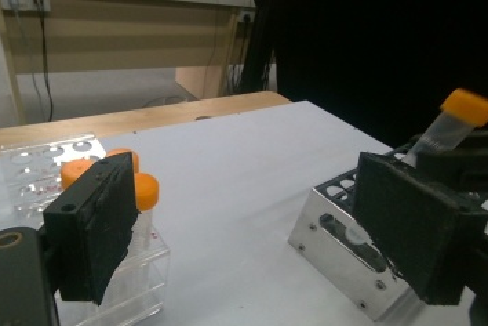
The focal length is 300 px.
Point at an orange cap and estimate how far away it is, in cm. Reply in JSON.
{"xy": [466, 105], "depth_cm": 14.7}
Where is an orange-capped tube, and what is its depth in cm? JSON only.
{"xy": [68, 173], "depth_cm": 16.3}
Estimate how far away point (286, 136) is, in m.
0.50
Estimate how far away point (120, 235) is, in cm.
8.3
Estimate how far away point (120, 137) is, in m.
0.42
